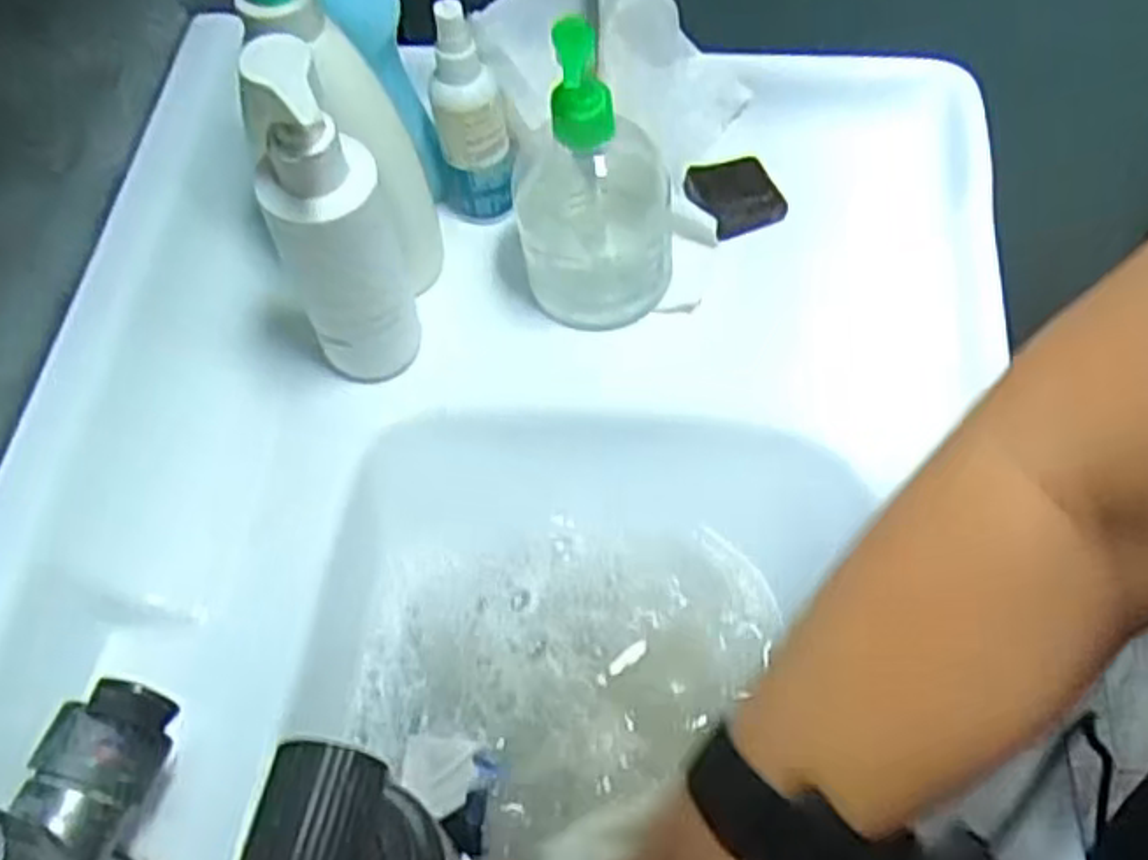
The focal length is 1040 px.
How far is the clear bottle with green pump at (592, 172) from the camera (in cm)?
52.9
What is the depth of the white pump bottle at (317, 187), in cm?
48.0
